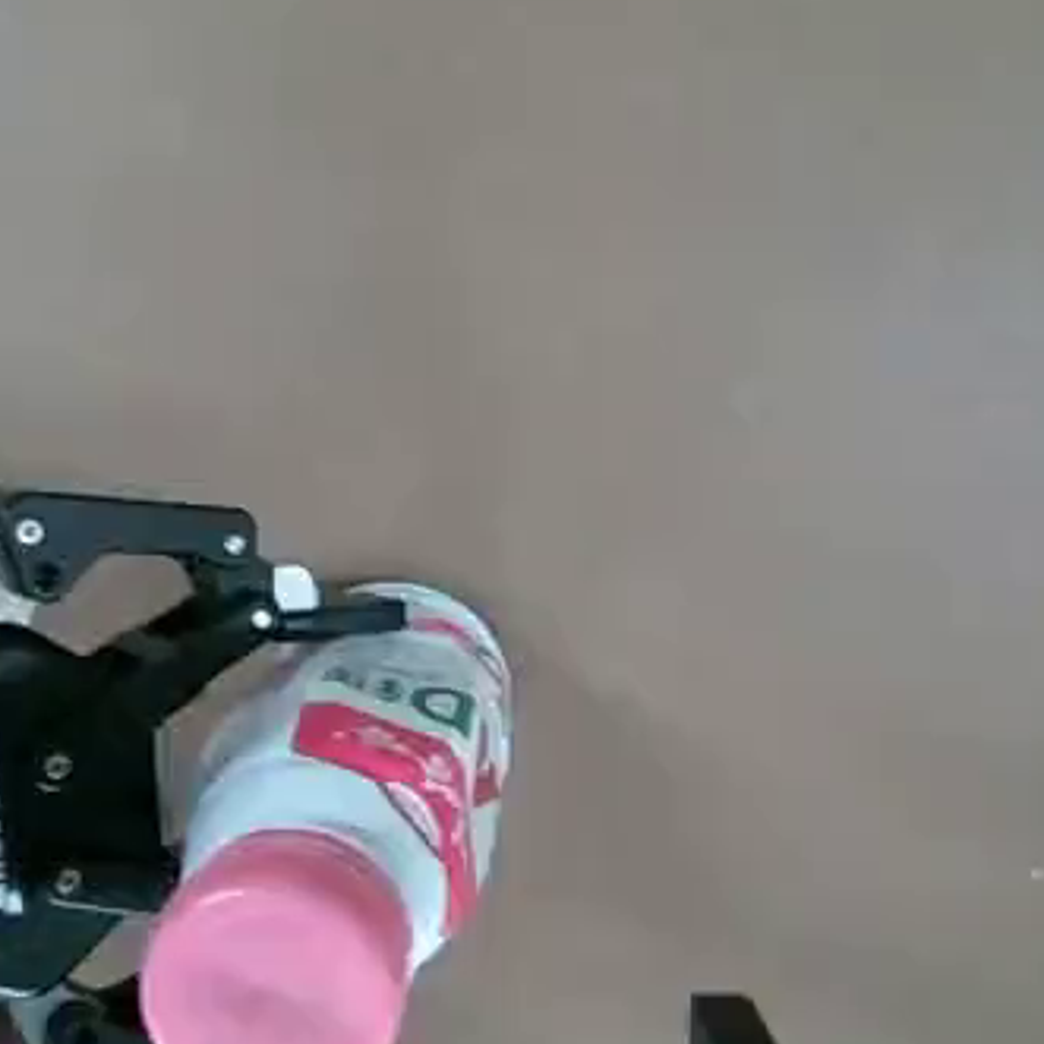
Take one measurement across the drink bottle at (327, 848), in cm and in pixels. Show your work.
Physical span ~ 5.7 cm
Endpoints: (189, 812), (481, 889)
Apparent span = sqrt((481 - 189)**2 + (889 - 812)**2) = 302 px
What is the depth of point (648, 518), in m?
0.36
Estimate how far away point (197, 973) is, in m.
0.18
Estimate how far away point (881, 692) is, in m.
0.36
